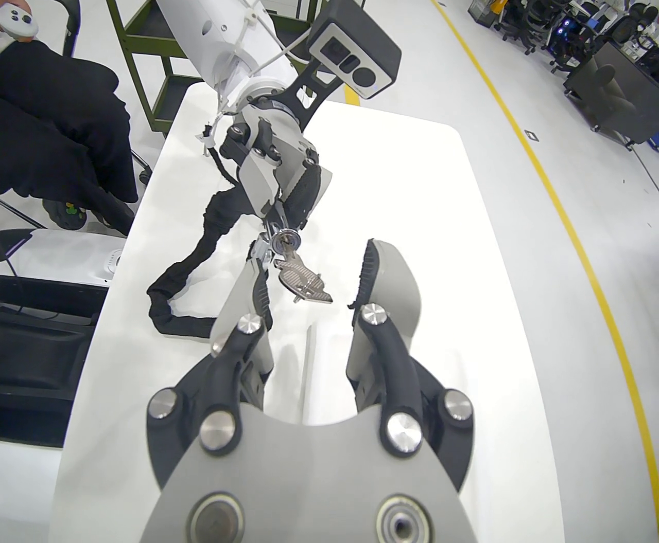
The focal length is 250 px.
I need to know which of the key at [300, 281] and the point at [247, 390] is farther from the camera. the key at [300, 281]
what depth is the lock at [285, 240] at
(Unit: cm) approximately 15 cm
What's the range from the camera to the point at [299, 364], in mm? approximately 304 mm
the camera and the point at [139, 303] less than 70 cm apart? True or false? true
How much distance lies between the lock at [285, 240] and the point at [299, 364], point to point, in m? approximately 0.21 m
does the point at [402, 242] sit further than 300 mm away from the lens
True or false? true
